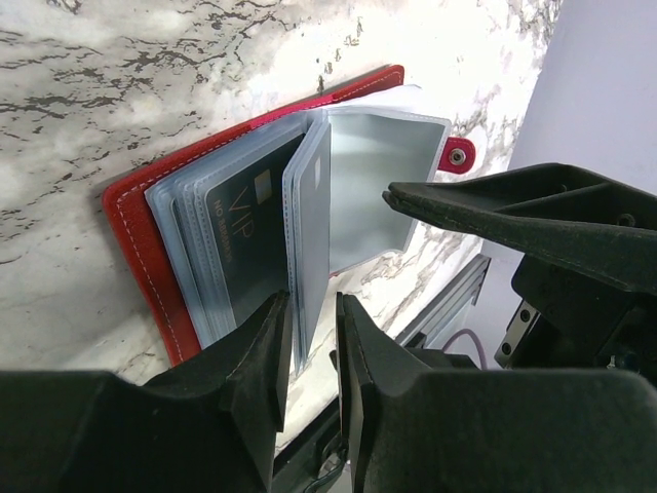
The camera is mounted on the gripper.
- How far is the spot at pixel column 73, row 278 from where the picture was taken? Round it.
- 5 inches
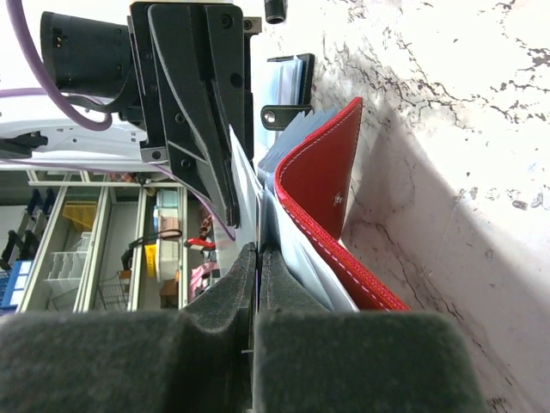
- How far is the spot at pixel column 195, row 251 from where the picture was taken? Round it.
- 107 inches
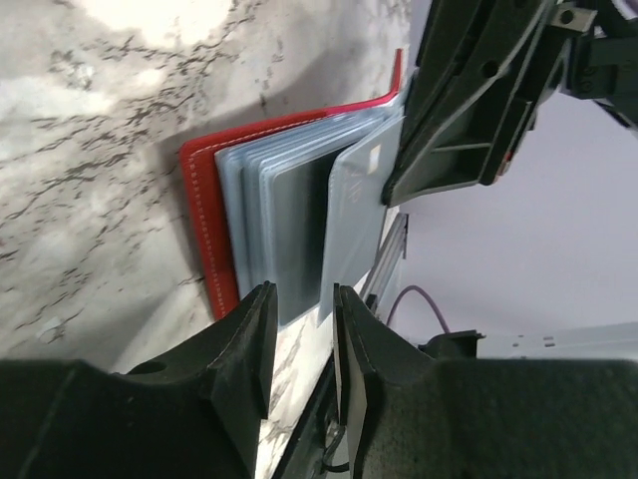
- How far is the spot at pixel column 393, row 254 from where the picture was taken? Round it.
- 25 inches
